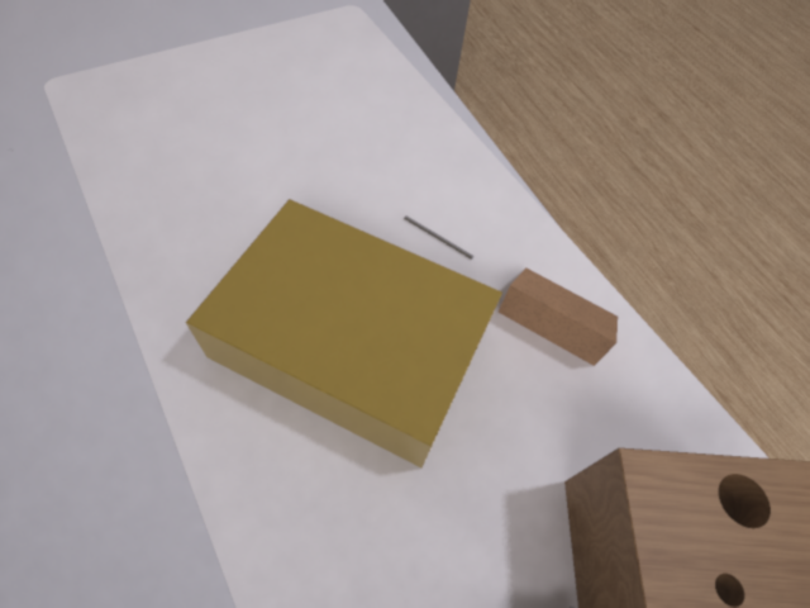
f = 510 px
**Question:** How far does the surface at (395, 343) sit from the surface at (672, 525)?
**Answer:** 6.0 inches

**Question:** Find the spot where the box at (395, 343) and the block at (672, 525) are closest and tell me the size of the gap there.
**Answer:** 3.0 inches

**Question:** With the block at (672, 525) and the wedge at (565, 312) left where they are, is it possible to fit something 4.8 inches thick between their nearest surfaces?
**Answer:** No

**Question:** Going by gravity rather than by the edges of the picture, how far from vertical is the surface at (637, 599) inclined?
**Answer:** 1 degree

